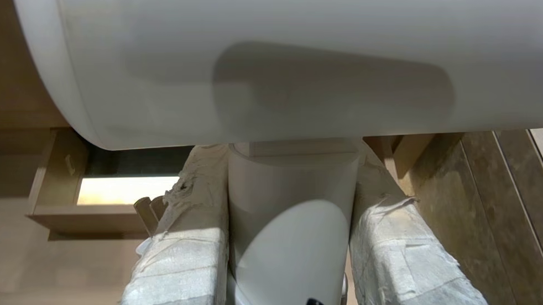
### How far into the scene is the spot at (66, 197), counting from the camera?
58.6 centimeters

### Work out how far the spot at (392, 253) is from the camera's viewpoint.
8.8 centimeters

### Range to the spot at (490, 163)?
44.8 centimeters

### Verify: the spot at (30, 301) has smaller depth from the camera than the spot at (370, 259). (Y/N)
N

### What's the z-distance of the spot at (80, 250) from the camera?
59.7 centimeters

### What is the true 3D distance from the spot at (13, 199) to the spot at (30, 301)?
19.1 centimeters

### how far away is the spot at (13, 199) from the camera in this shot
63.2 centimeters

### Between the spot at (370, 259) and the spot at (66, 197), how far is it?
61.9 centimeters

